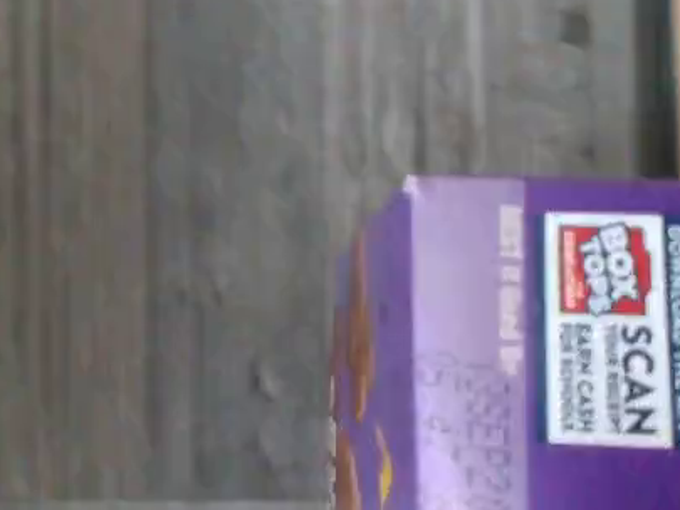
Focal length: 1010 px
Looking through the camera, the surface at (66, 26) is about 465 mm away.
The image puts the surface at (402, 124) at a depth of 461 mm.
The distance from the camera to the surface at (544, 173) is 460 mm.
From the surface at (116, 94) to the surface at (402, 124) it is 133 mm.
